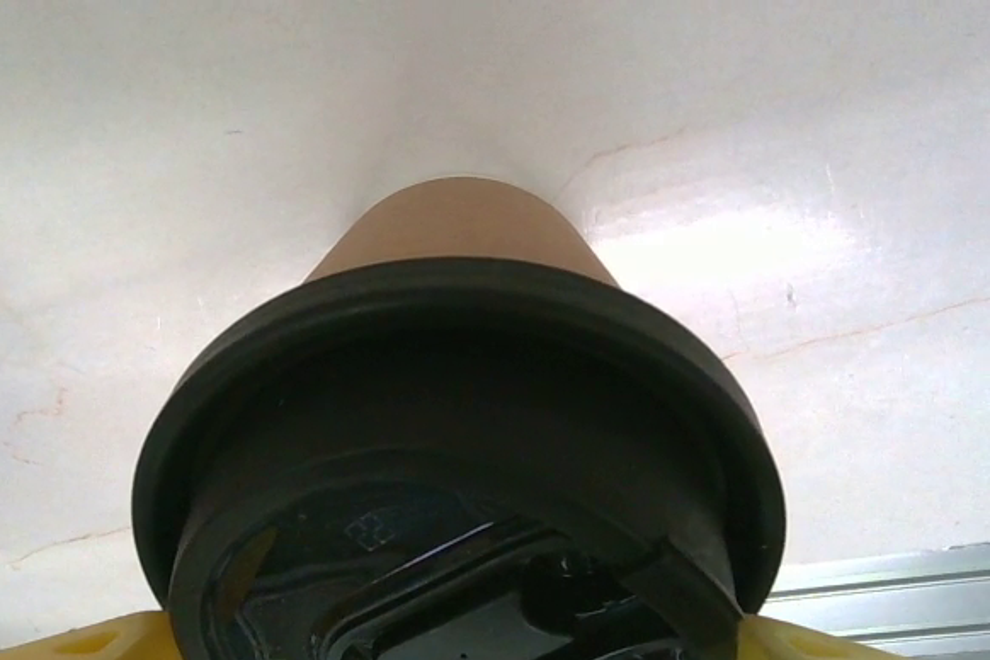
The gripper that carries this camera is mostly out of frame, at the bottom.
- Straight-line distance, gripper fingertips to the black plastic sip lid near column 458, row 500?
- 3.2 cm
